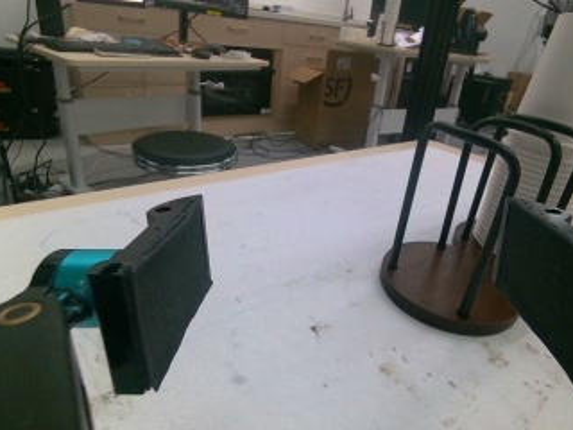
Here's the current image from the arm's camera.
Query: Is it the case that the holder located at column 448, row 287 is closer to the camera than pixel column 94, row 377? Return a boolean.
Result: False
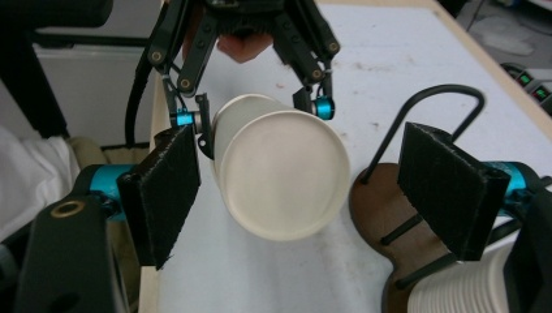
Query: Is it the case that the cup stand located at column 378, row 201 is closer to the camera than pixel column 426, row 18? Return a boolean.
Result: True
